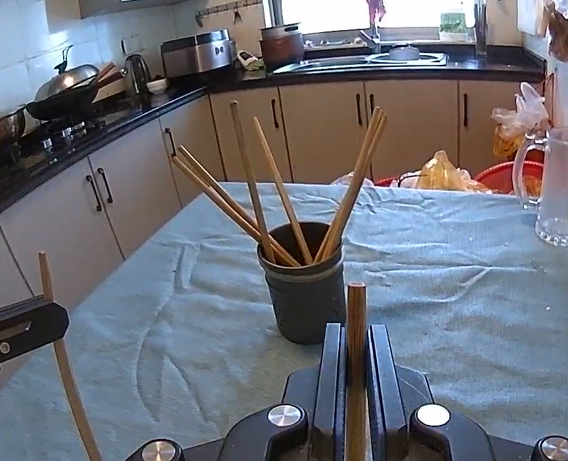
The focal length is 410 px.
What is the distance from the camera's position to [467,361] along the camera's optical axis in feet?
1.109

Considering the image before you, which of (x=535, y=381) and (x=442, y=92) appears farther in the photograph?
(x=442, y=92)

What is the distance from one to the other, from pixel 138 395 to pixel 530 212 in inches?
23.07

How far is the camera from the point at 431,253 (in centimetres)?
49.4

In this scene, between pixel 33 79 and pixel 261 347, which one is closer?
pixel 261 347

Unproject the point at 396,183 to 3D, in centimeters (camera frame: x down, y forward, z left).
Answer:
(-12.3, 102.6, -29.5)

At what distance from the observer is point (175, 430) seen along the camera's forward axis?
0.328 metres

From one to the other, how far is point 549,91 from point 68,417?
148.9 centimetres

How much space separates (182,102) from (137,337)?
1.350 meters

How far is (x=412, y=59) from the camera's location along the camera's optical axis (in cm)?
150.2

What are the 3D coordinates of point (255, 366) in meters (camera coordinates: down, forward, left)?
(0.134, 0.384, 0.031)

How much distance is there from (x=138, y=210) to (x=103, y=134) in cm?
31.5

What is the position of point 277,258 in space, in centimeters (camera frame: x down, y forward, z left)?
(2.7, 39.1, 0.7)

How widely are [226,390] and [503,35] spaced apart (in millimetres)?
1926

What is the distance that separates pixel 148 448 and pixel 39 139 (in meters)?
1.576

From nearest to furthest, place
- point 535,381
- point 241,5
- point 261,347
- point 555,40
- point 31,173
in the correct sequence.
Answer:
point 535,381 → point 261,347 → point 555,40 → point 31,173 → point 241,5

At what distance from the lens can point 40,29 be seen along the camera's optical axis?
1375 millimetres

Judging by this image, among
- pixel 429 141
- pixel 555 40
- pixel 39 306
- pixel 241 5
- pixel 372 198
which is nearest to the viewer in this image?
pixel 39 306

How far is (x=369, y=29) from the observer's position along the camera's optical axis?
1933 millimetres

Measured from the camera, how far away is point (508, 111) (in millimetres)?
1293

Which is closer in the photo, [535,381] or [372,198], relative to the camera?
[535,381]

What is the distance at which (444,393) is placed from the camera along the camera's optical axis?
31.2cm

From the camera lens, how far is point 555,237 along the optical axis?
460 mm
